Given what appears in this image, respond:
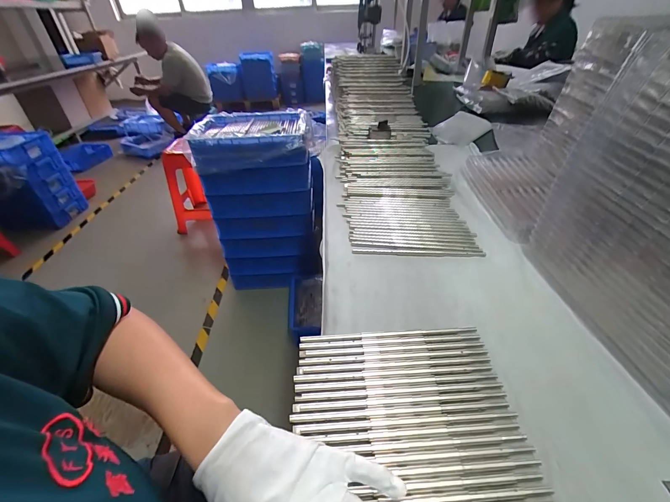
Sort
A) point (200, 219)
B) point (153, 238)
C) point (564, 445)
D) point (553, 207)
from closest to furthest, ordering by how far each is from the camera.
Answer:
point (564, 445) < point (553, 207) < point (200, 219) < point (153, 238)

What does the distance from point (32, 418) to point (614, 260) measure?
533mm

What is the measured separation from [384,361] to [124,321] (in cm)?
27.1

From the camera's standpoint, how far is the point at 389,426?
0.943 feet

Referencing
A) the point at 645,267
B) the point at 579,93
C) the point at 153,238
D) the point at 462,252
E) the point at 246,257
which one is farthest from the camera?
the point at 153,238

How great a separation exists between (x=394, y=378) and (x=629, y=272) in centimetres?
28.0

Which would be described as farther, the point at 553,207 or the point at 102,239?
the point at 102,239

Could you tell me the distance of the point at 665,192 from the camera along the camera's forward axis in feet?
0.973

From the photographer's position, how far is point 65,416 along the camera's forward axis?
200 millimetres

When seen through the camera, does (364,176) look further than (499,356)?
Yes

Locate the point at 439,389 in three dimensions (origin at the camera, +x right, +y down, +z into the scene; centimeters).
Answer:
(10.7, 14.2, 31.7)

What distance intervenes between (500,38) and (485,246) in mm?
1723

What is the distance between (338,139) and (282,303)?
883 mm

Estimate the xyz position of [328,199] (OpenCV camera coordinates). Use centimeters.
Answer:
(-1.5, -11.0, 66.5)

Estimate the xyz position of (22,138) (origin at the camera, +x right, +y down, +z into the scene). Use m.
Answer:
(-1.954, -0.706, 1.929)

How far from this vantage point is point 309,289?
4.250 ft

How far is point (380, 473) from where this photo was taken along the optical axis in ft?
0.796

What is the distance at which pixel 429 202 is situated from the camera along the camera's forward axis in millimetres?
611

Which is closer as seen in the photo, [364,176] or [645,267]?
[645,267]

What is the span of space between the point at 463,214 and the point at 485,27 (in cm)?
153.5

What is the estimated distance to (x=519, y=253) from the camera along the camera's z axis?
0.503 m

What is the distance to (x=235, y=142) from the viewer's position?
1.095 m

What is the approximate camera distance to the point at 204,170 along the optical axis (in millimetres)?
1124
